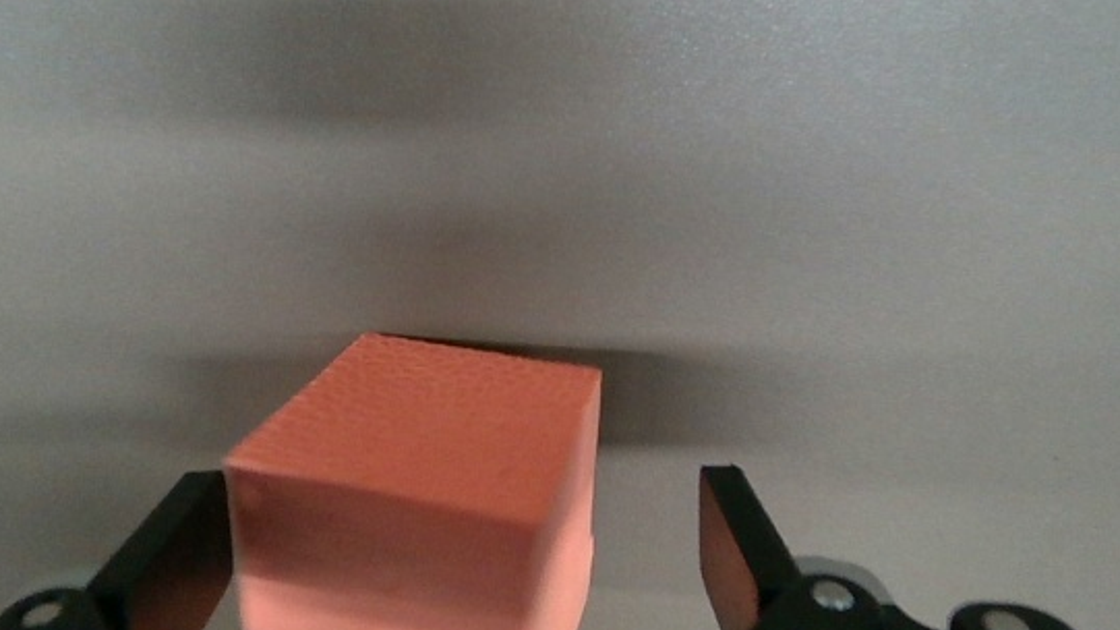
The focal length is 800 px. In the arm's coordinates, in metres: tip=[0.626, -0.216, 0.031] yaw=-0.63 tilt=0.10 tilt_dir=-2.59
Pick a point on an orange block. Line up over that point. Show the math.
Orange block: at (413, 502)
Going straight down, the gripper lands at: (468, 492)
Error right in the picture ≈ -0.006 m
Error up in the picture ≈ 0.017 m
Picture right, in the arm's axes = (cos(yaw), sin(yaw)) = (cos(-0.63), sin(-0.63)) = (0.808, -0.589)
Picture up, in the arm's axes = (-sin(yaw), cos(yaw)) = (0.589, 0.808)
Move = error right · picture right + error up · picture up = -0.006 · (0.808, -0.589) + 0.017 · (0.589, 0.808) = (0.005, 0.017) m
Target = tip + move = (0.626, -0.216) + (0.005, 0.017) = (0.631, -0.199) m
Distance to move = √(0.005² + 0.017²) = 0.018 m
Lined up before the move (within 0.02 m)? 0.018 < 0.02, so yes
